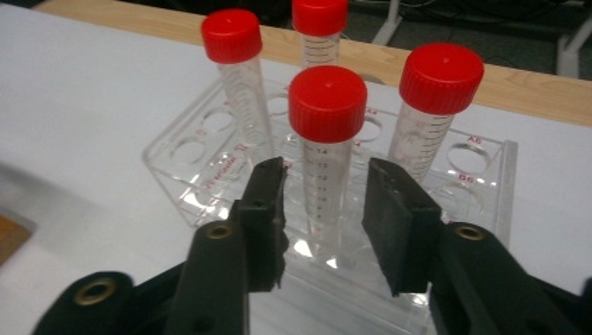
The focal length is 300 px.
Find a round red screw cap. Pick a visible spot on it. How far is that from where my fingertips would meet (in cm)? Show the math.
Where the fingertips would meet: at (319, 184), depth: about 11.2 cm
Round red screw cap: at (231, 34), depth: about 10.1 cm
Ahead = object depth - fingertip depth = 10.1 - 11.2 = -1.1 cm
Right of the fingertips: about -3.0 cm
Down from the fingertips: about -5.1 cm
Total distance = sqrt(ahead^2 + right^2 + down^2) = sqrt((-1.1)^2 + (-3.0)^2 + (-5.1)^2) = 6.0 cm
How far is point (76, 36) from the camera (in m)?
0.38
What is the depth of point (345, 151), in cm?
8.8
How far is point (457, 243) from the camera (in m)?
0.07
